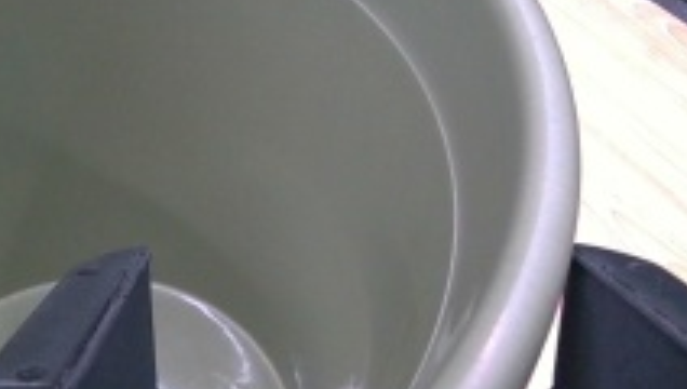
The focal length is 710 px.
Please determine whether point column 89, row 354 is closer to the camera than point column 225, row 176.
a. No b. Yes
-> b
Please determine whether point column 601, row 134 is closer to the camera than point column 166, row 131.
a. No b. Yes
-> a
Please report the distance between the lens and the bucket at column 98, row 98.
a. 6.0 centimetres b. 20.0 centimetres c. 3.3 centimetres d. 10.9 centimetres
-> b
